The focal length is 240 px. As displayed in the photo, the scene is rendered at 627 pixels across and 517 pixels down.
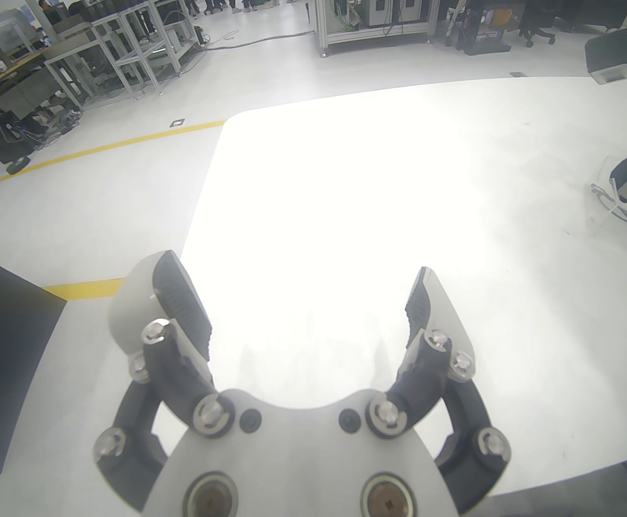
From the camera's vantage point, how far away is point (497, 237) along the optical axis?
0.785ft

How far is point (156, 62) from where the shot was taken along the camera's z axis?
269.7 cm

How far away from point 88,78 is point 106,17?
1.08m

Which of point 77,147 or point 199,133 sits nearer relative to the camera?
point 199,133

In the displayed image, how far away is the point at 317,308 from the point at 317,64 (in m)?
2.99

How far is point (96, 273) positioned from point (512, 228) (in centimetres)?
167.1

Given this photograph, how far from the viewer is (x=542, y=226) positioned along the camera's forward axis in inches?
9.39

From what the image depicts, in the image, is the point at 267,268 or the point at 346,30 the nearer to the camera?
the point at 267,268

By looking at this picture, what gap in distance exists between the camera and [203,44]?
350.8 cm

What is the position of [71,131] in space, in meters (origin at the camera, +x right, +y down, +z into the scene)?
(-2.645, -1.438, 2.443)

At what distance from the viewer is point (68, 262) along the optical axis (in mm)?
1298

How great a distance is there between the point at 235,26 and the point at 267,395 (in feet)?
19.02

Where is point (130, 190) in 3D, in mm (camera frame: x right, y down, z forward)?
(-1214, -470, 1584)

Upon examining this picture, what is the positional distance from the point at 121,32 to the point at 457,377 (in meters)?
3.90

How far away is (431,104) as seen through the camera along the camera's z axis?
1.331 feet

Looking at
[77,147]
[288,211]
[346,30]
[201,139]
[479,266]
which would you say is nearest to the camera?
[479,266]

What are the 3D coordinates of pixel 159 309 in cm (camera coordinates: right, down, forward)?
(-5.0, 1.8, 8.0)

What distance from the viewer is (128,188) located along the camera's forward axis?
62.97 inches

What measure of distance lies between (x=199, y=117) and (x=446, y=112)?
89.44 inches

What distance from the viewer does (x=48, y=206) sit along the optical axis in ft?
5.46

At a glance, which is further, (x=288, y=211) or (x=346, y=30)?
(x=346, y=30)

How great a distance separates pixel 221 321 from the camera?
8.94 inches

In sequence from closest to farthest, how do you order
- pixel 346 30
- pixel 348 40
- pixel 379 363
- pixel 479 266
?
1. pixel 379 363
2. pixel 479 266
3. pixel 346 30
4. pixel 348 40
